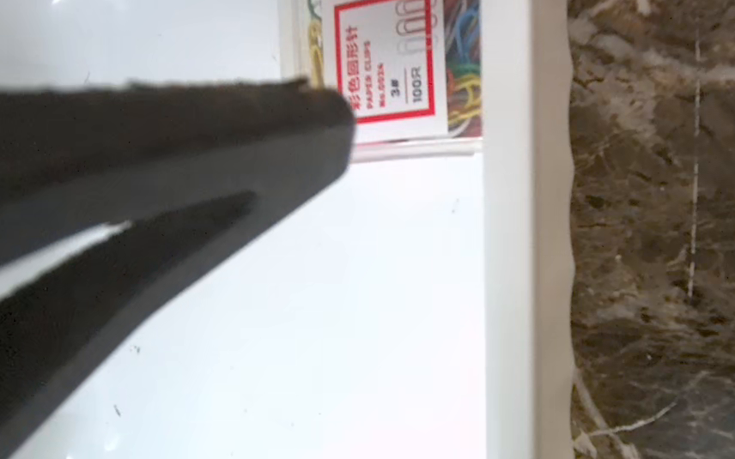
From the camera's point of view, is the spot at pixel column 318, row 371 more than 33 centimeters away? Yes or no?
No

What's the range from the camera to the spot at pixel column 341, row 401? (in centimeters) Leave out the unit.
18.5

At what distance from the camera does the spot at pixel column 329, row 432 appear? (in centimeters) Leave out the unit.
18.8

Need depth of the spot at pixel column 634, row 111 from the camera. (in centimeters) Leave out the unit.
13.5

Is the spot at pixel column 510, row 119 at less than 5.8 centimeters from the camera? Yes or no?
No

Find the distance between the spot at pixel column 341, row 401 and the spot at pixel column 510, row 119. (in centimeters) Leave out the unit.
12.6

